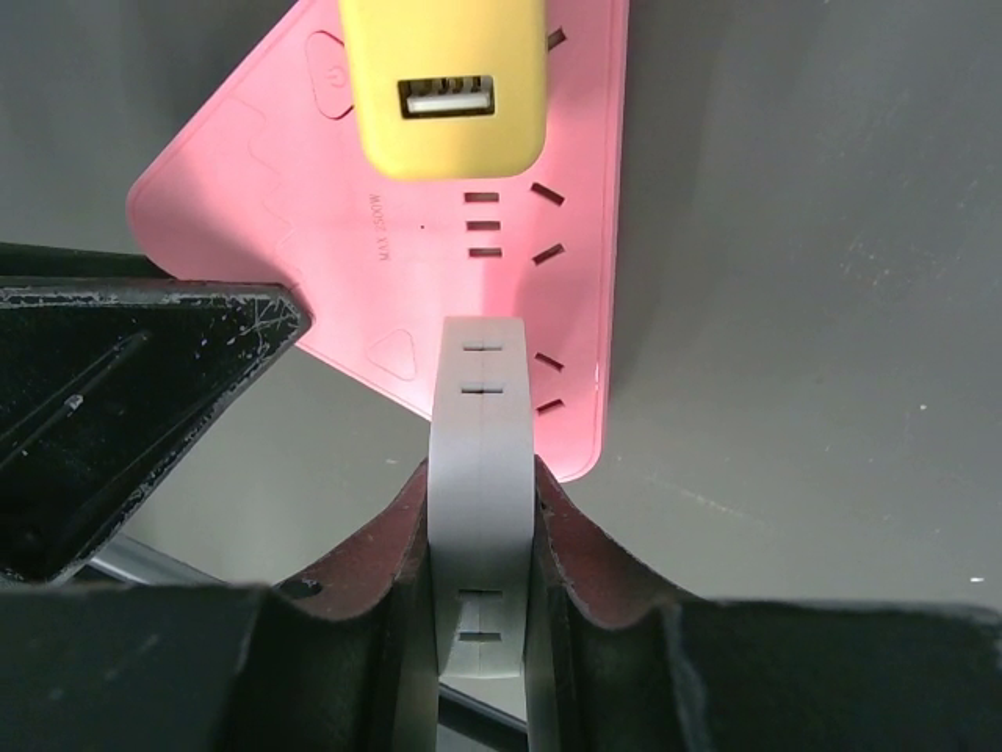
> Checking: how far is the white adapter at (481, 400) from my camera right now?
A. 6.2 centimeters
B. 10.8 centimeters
B
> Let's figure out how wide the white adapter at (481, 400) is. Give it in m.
0.017 meters
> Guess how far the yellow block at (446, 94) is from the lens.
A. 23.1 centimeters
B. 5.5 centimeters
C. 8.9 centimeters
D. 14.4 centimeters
C
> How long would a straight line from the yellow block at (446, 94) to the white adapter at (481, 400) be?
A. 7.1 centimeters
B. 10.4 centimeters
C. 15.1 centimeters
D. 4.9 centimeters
D
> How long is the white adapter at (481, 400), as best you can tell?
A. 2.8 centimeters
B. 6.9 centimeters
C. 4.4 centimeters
B
